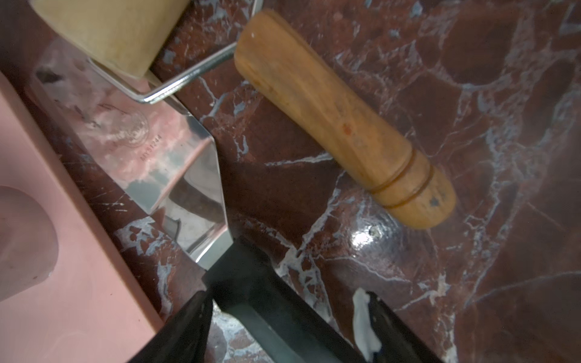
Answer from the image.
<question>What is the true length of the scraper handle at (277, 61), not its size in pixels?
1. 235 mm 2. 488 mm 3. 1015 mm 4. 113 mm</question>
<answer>4.</answer>
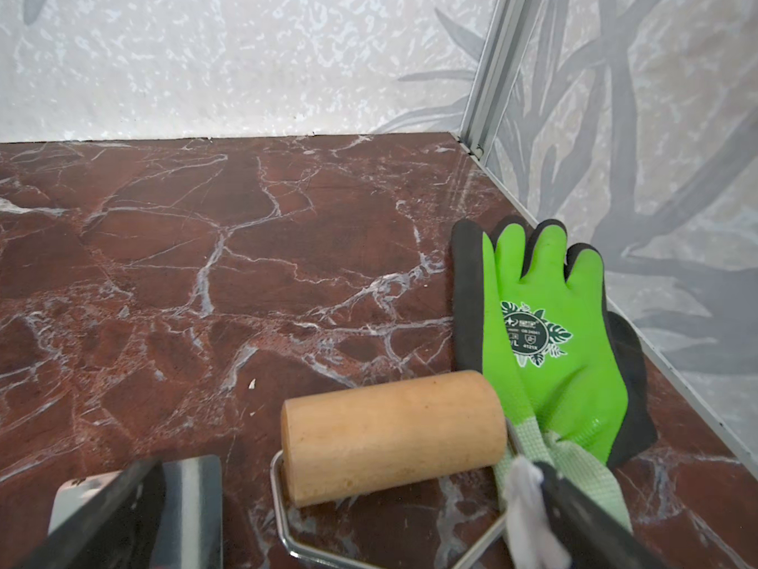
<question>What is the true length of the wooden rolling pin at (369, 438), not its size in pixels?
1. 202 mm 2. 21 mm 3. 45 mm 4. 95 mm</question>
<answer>4.</answer>
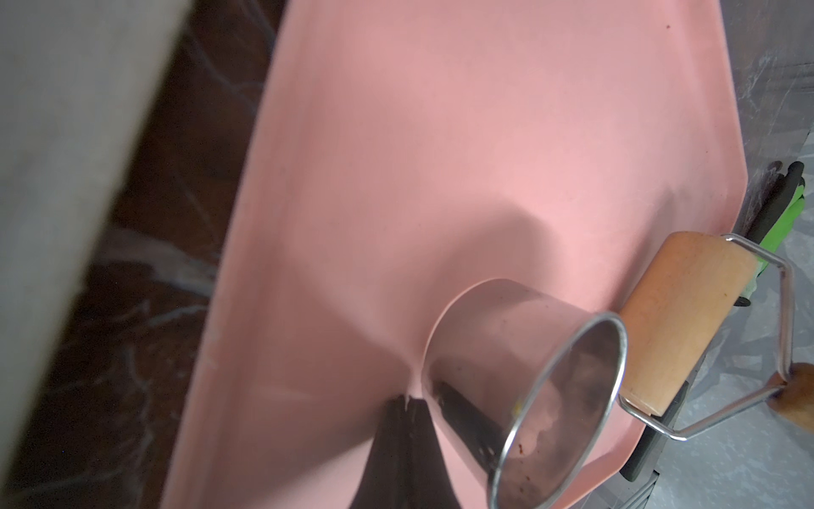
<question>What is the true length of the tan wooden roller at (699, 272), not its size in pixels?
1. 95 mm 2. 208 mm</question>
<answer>1.</answer>
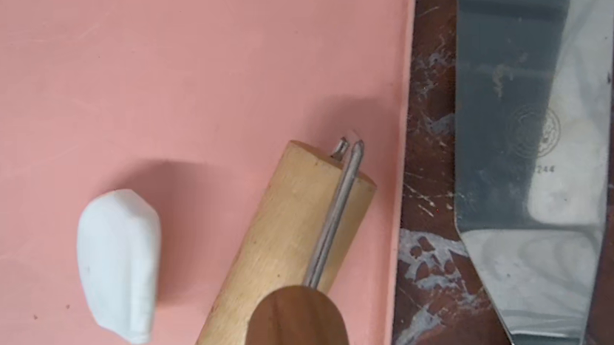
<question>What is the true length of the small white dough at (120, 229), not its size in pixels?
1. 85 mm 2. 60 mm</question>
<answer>2.</answer>
